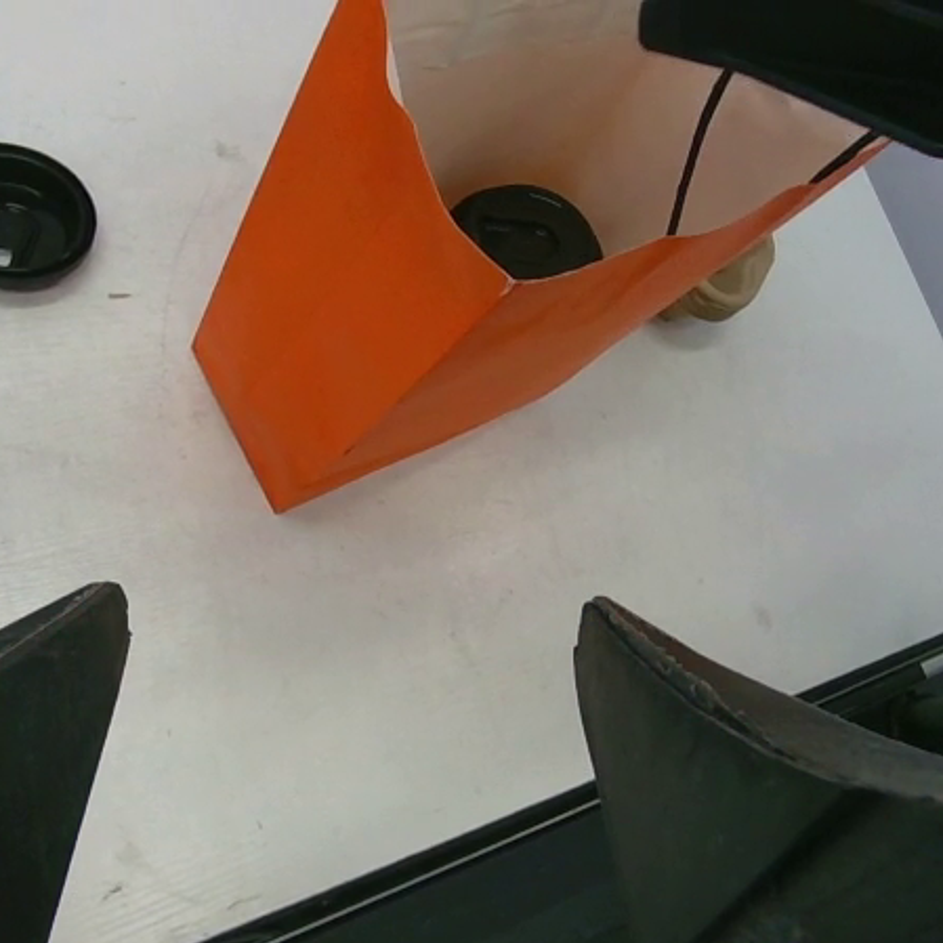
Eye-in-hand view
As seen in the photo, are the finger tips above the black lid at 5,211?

No.

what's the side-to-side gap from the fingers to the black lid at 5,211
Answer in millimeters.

Probably 206 millimeters to the left.

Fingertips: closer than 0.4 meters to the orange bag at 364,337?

yes

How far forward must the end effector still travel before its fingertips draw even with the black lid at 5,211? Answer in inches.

13.1 inches or so.

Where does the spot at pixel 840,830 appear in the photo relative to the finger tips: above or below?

In the photo, the spot at pixel 840,830 is below the finger tips.

